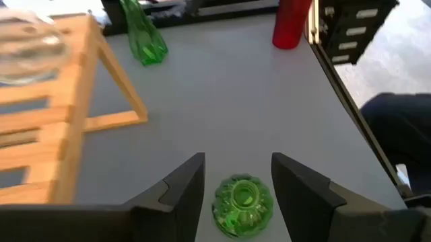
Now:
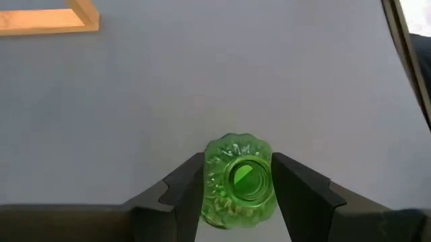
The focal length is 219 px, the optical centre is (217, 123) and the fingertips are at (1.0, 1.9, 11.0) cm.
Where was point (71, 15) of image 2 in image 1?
[133, 114]
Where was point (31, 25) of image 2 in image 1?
[109, 123]
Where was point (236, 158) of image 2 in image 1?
[236, 182]
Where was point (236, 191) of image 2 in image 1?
[239, 202]
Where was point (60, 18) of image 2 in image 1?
[126, 117]
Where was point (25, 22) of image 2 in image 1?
[106, 121]
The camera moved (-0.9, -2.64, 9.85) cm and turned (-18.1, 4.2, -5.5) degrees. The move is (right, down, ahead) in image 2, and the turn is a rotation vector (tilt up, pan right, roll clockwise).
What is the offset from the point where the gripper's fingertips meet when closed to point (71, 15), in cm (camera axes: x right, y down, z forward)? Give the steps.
Same point in image 1: (133, 114)
Lens distortion: small
Corrected for the turn = (133, 114) rotated by (18.1, -4.2, 5.5) degrees = (112, 30)
Disparity in x = 112 - 71 = 41 px
Pixels from centre = 112 - 217 = -105 px
Depth = (focal length * move right - pixels from centre * move ahead) / disparity = (219 * (-0.9) - (-105) * 9.85) / 41 = (-197.1 - (-1034.25)) / 41 = 837.15 / 41 = 20.4 cm
Right of the camera ~ -13.8 cm
Down from the camera ~ -10.3 cm
Offset = (right, down, depth) - fingertips = (-13.8, -10.3, 20.4) - (1.0, 1.9, 11.0) = (-14.8, -12.2, 9.4) cm
If I closed now, would that point be between the fingertips? no
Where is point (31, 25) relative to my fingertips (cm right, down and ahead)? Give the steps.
Same point in image 1: (109, 123)
Lens distortion: small
Corrected for the turn = (109, 123) rotated by (18.1, -4.2, 5.5) degrees = (85, 37)
Disparity in x = 85 - 31 = 54 px
Pixels from centre = 85 - 217 = -132 px
Depth = (focal length * move right - pixels from centre * move ahead) / disparity = (219 * (-0.9) - (-132) * 9.85) / 54 = (-197.1 - (-1300.2)) / 54 = 1103.1 / 54 = 20.4 cm
Right of the camera ~ -17.5 cm
Down from the camera ~ -9.2 cm
Offset = (right, down, depth) - fingertips = (-17.5, -9.2, 20.4) - (1.0, 1.9, 11.0) = (-18.5, -11.1, 9.4) cm
If I closed now, would that point be between the fingertips? no
